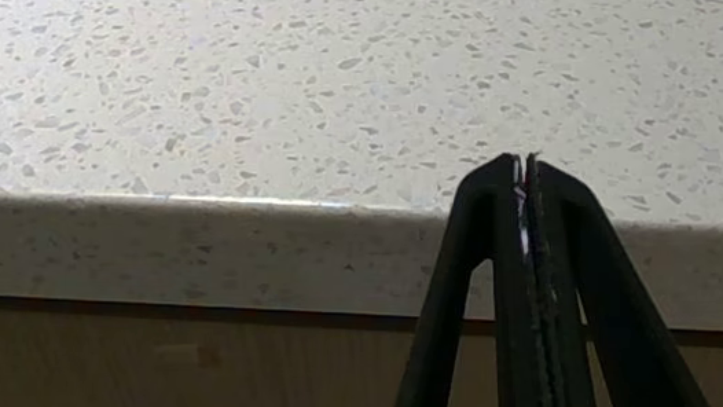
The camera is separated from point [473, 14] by 28.6 cm.
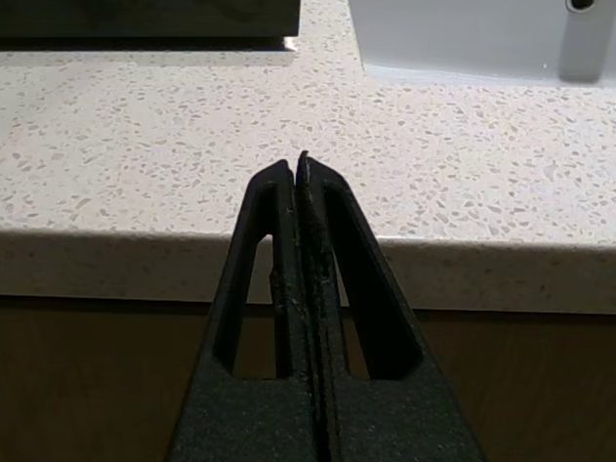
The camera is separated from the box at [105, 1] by 34.5 cm.
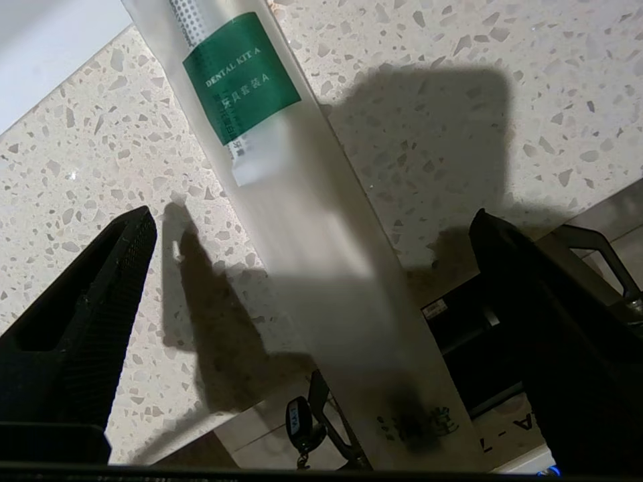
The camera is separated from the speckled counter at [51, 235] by 15.1 cm.
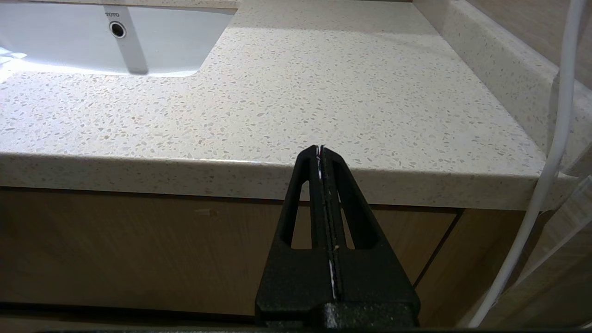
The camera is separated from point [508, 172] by 21.7 cm.
